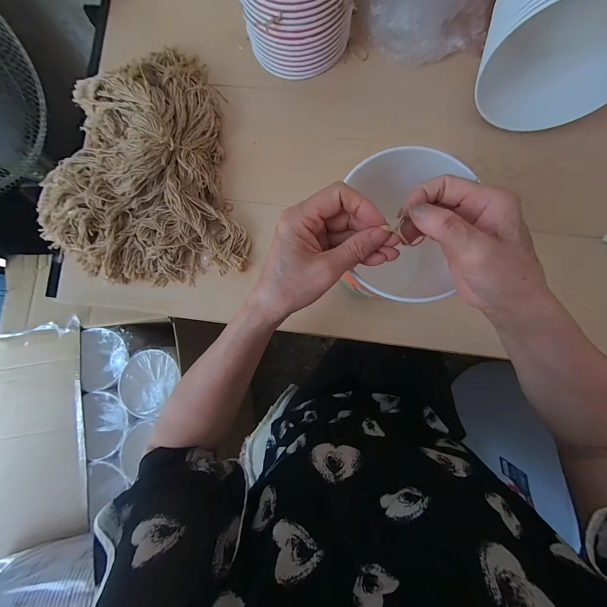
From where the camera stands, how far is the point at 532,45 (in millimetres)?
345

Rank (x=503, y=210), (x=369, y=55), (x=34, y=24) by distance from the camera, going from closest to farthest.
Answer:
(x=503, y=210) < (x=369, y=55) < (x=34, y=24)

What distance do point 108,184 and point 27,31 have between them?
23.93 inches

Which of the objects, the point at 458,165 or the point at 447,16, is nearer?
the point at 458,165

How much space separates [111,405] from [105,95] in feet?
2.214

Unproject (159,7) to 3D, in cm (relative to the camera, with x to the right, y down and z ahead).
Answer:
(-25.6, -52.7, 46.9)

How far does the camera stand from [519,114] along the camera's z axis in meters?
0.389

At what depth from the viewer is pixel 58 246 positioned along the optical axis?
0.433m

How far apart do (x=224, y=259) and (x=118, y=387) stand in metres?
0.540

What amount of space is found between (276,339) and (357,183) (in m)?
0.894

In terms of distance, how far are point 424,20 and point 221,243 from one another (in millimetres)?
436

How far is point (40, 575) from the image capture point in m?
0.526

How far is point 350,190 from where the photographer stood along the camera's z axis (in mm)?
209

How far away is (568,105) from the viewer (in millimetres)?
349

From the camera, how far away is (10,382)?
2.239ft

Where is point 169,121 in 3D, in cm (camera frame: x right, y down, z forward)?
(-19.6, -26.6, 38.6)

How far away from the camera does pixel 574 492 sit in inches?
10.74

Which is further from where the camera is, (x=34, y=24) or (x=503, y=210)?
(x=34, y=24)

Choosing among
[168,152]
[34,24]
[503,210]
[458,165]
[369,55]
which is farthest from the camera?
[34,24]

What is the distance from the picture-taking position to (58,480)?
79.1cm

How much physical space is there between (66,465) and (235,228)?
96.8 centimetres

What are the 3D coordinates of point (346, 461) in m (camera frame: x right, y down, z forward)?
(0.045, 0.163, 0.273)

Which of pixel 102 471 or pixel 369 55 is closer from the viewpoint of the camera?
pixel 369 55
